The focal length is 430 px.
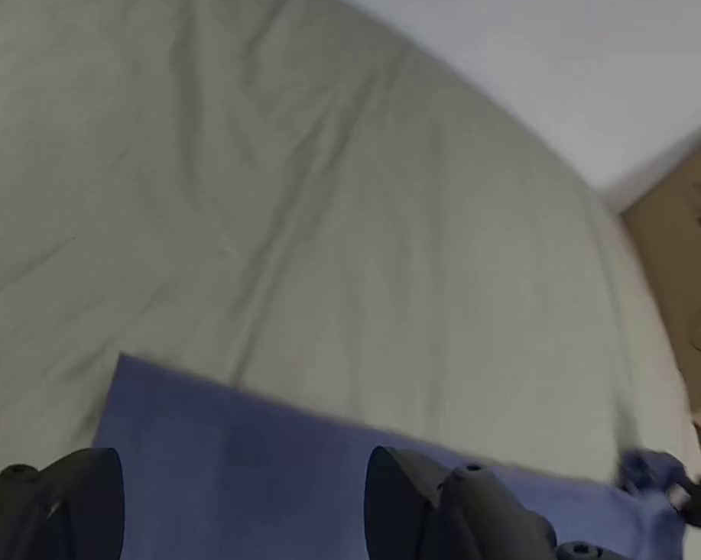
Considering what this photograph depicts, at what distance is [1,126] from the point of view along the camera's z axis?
188mm

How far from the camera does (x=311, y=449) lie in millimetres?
201

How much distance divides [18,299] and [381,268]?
22.8 centimetres

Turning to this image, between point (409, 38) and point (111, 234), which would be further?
point (409, 38)

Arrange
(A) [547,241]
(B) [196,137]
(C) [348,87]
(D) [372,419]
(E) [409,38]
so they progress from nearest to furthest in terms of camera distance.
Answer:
(D) [372,419], (B) [196,137], (C) [348,87], (A) [547,241], (E) [409,38]

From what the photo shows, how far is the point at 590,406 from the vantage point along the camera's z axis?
1.312 ft

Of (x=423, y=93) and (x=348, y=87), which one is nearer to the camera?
(x=348, y=87)

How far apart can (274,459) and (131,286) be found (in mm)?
107

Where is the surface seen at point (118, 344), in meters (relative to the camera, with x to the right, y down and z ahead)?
(-0.101, 0.029, 0.171)

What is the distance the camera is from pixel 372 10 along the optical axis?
779 mm

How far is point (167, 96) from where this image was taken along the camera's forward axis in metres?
0.284

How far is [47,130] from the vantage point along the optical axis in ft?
0.677

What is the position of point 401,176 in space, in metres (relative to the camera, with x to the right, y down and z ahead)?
(0.050, -0.096, 0.403)

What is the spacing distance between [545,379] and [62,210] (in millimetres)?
390

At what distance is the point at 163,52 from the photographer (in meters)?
0.314

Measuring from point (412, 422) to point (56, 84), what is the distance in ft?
1.053

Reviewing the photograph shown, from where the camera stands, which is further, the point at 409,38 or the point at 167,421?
the point at 409,38

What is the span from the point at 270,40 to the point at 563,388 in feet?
1.534

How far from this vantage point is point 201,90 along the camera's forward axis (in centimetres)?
31.0

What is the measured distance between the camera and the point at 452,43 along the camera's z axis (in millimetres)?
825

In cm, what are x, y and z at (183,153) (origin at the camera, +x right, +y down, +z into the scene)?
(-10.6, -8.4, 25.9)

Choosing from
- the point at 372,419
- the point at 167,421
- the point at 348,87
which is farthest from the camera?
the point at 348,87

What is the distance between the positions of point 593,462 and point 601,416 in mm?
67
